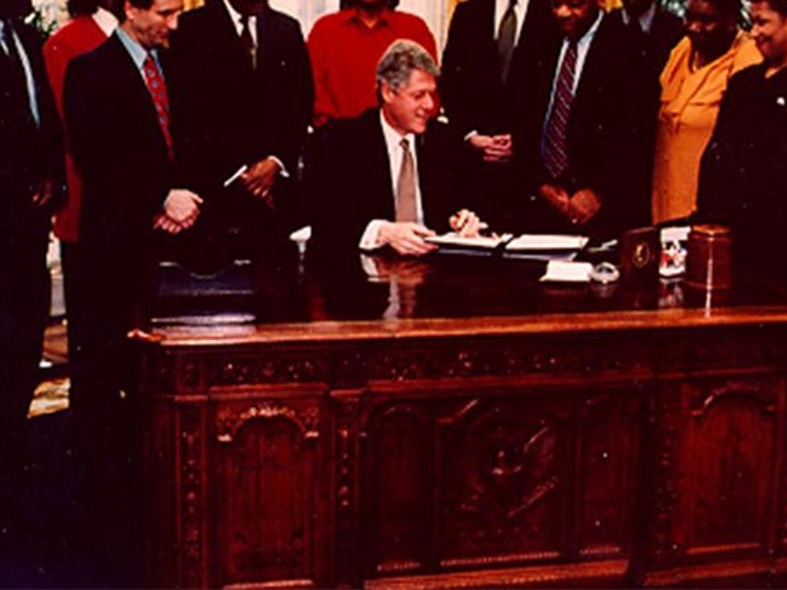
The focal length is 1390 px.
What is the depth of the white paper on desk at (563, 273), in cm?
381.2
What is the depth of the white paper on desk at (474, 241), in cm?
405.9
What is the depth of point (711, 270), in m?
3.678
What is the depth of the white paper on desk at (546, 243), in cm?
409.4
